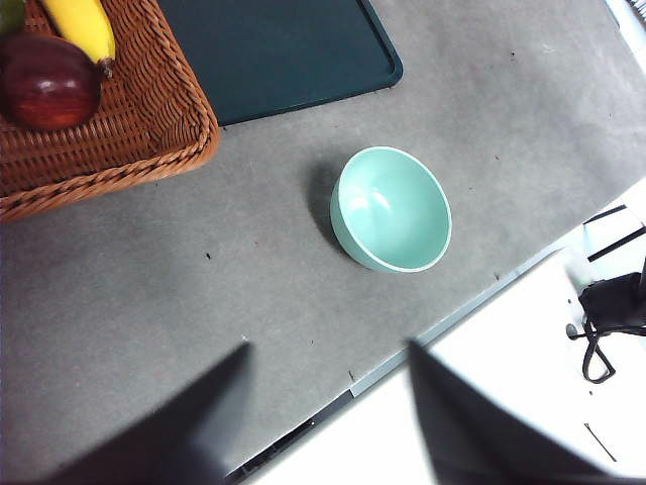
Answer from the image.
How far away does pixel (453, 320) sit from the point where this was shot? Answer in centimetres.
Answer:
47.0
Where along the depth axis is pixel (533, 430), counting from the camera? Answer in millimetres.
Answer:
79
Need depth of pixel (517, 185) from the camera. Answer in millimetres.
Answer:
578
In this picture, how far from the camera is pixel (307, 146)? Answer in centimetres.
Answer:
45.2
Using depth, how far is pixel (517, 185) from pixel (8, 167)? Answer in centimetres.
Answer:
52.7
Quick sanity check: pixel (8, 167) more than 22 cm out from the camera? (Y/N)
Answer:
Y
